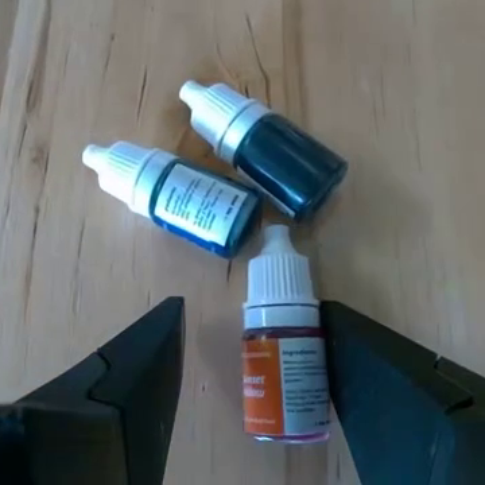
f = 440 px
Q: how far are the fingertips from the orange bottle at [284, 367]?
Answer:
I'd put it at 2.0 cm.
